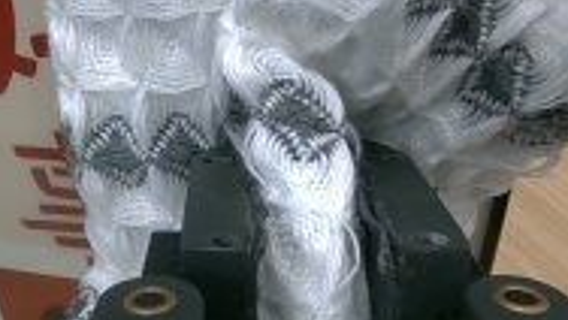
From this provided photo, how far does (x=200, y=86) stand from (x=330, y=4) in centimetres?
2.3

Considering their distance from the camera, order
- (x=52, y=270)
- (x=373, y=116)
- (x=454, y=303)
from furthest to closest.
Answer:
1. (x=52, y=270)
2. (x=373, y=116)
3. (x=454, y=303)

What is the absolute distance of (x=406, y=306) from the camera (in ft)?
0.25

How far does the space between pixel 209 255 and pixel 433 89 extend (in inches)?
1.61

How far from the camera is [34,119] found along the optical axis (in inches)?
5.64

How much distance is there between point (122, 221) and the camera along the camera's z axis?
11.1cm

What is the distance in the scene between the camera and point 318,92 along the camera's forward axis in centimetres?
8.7

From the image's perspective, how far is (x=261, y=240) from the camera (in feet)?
0.28

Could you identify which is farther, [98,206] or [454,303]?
[98,206]

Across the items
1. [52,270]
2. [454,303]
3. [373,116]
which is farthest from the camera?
[52,270]

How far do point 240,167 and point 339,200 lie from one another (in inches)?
0.64

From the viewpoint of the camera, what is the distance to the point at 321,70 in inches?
3.58

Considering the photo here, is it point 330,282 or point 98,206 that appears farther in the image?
point 98,206

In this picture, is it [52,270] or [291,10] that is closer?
[291,10]

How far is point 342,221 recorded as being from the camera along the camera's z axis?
0.08 m

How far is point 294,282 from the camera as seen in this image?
83mm

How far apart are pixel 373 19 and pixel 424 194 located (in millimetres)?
24

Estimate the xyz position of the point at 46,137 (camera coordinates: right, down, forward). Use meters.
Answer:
(-0.054, -0.005, 0.146)

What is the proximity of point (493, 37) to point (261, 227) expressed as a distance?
0.133 feet

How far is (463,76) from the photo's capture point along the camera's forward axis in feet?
0.31

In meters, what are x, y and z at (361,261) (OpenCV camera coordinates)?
(0.010, 0.013, 0.084)

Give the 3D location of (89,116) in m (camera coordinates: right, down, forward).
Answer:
(-0.031, -0.007, 0.101)
